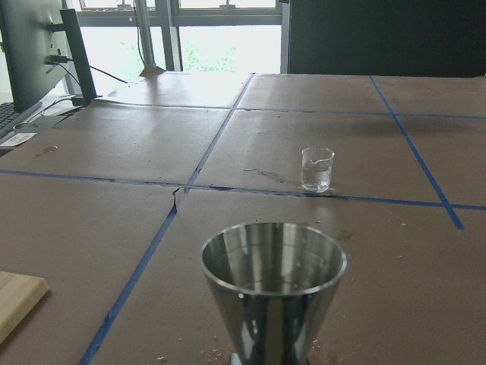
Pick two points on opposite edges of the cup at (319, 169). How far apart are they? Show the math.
True size ≈ 4.5 cm
Opposite edges: (301, 169), (330, 170)
Apparent size = sqrt((330 - 301)^2 + (170 - 169)^2) = 29 px
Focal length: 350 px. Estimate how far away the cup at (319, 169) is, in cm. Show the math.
Distance = focal length * true size / apparent size = 350 * 4.5 / 29 = 54.3 cm
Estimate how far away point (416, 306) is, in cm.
36.6
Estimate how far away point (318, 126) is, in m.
0.807
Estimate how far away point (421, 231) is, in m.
0.472
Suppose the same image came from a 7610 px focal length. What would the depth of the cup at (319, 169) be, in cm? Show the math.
Distance = focal length * true size / apparent size = 7610 * 4.5 / 29 = 1180.9 cm
